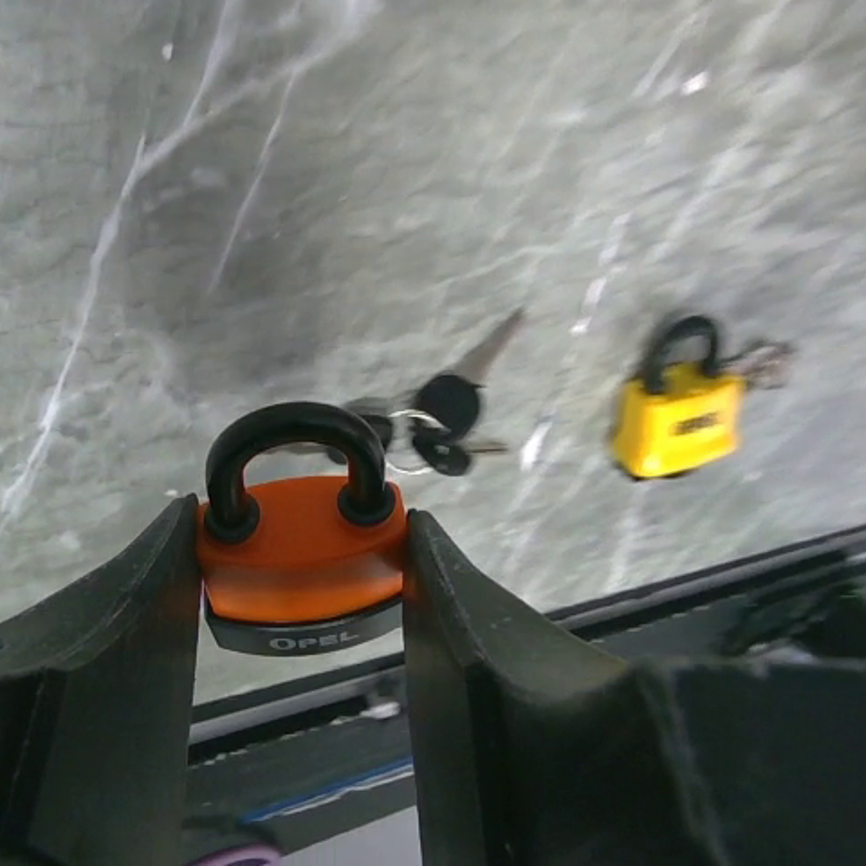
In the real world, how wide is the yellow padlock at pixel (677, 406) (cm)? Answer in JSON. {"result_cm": 4.7}
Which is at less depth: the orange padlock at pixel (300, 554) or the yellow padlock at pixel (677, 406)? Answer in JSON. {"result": "orange padlock"}
